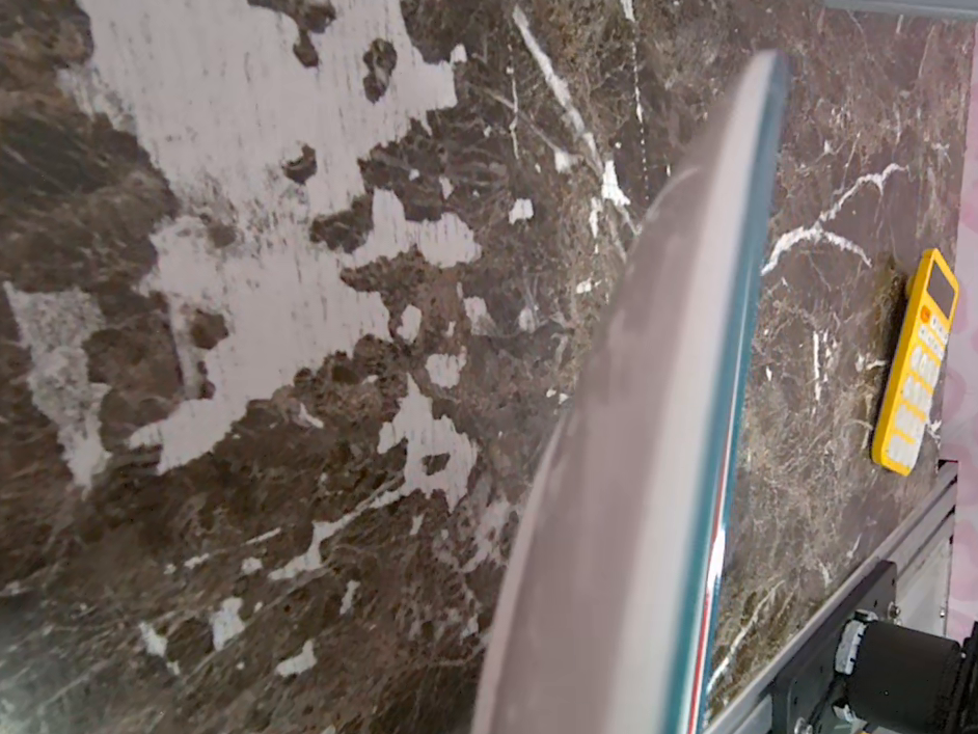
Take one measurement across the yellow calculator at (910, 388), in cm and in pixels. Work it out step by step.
True span ≈ 14.4 cm
Edge pixels: (890, 469), (943, 256)
Apparent span = sqrt((943 - 890)^2 + (469 - 256)^2) = 219 px
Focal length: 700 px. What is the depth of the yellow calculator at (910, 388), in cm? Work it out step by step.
Depth = focal length * true span / apparent span = 700 * 14.4 / 219 = 46.0 cm
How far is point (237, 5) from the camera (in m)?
0.146
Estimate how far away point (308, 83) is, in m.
0.159
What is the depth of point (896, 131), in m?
0.438
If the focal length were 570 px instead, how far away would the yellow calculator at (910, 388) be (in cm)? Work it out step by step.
Depth = focal length * true span / apparent span = 570 * 14.4 / 219 = 37.5 cm
